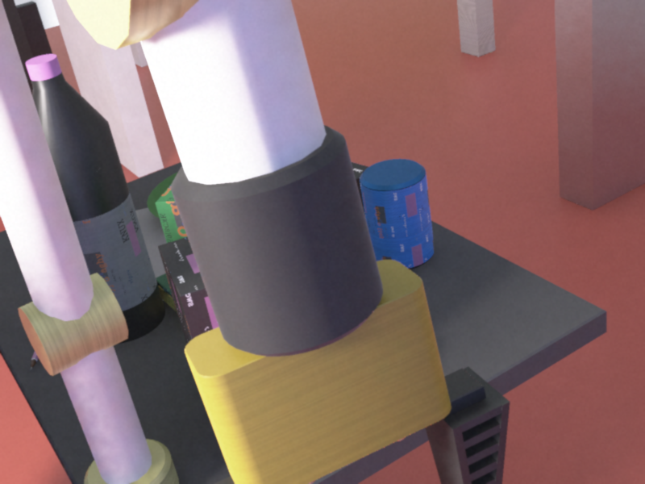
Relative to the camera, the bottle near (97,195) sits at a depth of 0.869 m.
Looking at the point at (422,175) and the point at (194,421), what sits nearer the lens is the point at (194,421).
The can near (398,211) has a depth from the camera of 0.945 m.
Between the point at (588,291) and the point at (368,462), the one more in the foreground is the point at (368,462).
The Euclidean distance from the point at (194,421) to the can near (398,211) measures 0.315 m.
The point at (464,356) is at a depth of 0.837 m.
